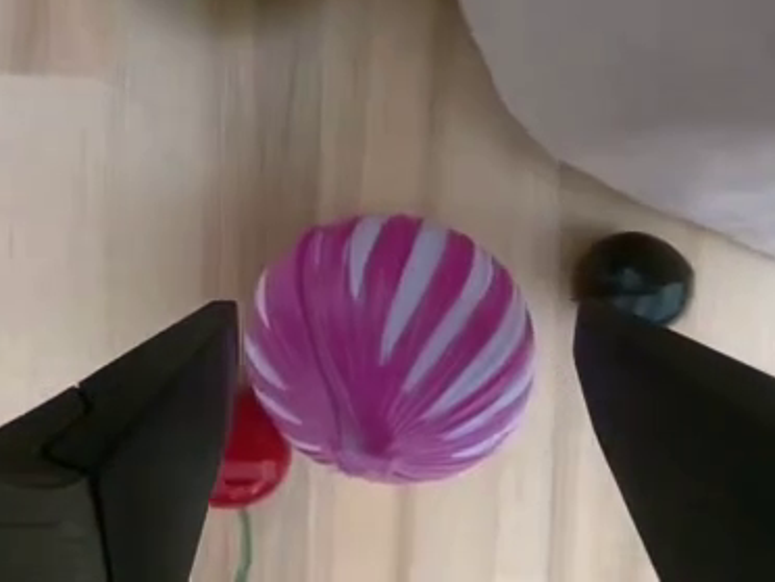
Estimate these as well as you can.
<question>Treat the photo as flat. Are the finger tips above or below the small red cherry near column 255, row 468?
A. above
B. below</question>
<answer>A. above</answer>
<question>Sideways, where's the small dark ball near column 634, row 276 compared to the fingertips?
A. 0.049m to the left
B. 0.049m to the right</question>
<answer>B. 0.049m to the right</answer>
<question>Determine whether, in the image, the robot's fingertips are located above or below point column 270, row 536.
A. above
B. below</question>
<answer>A. above</answer>
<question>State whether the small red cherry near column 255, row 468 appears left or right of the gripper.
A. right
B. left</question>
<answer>B. left</answer>
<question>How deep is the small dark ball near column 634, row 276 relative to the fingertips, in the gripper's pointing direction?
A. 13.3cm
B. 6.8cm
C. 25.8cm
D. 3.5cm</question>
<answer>D. 3.5cm</answer>
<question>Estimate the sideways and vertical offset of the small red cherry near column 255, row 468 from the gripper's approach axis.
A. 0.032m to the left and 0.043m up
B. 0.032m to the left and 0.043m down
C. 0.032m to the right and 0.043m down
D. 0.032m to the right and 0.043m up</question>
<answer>B. 0.032m to the left and 0.043m down</answer>
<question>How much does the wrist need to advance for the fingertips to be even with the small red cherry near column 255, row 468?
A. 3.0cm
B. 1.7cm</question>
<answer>B. 1.7cm</answer>
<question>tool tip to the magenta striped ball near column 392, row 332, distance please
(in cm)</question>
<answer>0.7cm</answer>
